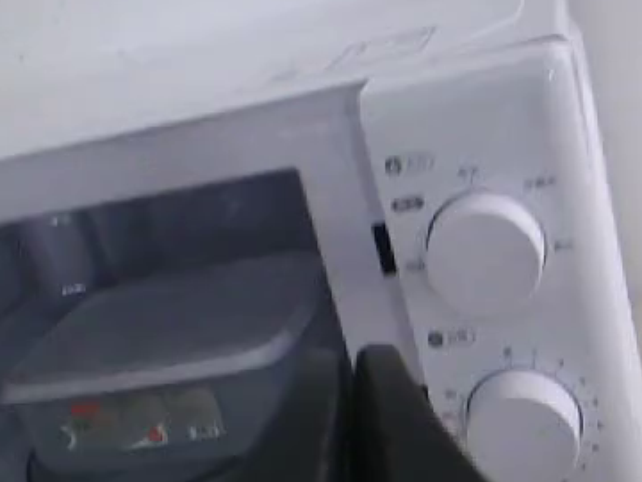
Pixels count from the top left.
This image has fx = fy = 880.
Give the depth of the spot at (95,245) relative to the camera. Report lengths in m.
0.68 meters
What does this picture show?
A tilted, blurry close-up of a white microwave with a lidded container visible behind its door and dark gripper fingers at the bottom edge.
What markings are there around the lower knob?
Small dark marks are spaced around the edge of the lower knob.
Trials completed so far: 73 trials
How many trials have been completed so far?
73 trials
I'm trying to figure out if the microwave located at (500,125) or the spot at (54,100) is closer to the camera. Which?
The microwave located at (500,125)
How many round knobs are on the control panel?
Two knobs
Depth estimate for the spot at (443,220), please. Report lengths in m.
0.32 meters
